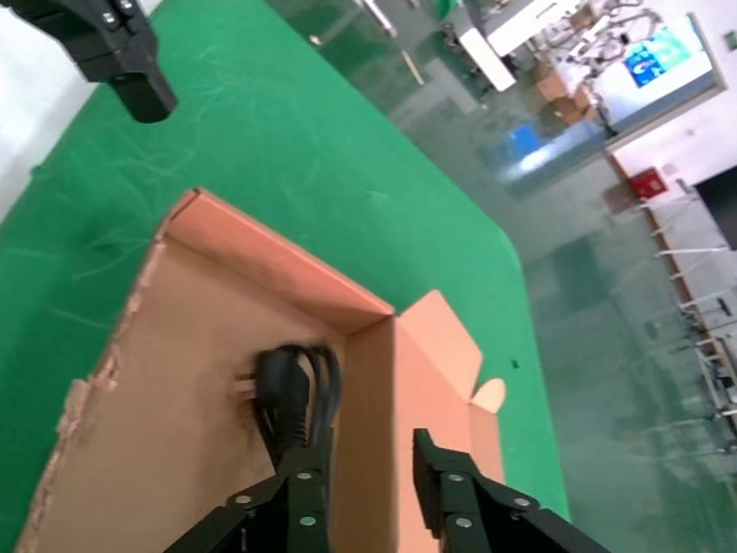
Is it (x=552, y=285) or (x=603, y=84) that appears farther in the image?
(x=603, y=84)

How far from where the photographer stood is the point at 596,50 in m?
5.307

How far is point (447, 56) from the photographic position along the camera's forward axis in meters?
3.768

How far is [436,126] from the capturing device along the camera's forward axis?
297.3cm

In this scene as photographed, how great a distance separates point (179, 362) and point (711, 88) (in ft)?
21.852

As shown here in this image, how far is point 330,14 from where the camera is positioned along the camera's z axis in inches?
103.02

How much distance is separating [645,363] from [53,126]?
4.174 m

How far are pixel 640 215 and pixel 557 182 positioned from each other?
253.9 cm

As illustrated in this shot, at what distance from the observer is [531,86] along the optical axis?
5.241m

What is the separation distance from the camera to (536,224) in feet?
11.313

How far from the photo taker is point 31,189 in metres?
0.272

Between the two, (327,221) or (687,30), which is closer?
(327,221)

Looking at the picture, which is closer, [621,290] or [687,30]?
[621,290]

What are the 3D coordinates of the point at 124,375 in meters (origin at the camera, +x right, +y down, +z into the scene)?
(-0.133, 0.054, 0.264)

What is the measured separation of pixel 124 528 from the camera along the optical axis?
23.4 cm

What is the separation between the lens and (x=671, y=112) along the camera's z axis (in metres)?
5.531

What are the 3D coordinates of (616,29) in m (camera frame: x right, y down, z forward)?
(2.614, -2.609, 5.110)

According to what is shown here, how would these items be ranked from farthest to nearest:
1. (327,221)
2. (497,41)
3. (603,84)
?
(603,84) > (497,41) > (327,221)

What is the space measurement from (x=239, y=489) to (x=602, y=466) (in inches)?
103.25

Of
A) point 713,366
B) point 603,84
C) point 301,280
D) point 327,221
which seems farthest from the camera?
point 603,84

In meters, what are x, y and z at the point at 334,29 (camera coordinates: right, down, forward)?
(-0.183, -1.314, 2.569)

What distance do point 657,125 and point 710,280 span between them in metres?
1.858

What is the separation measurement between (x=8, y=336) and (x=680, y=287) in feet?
21.160
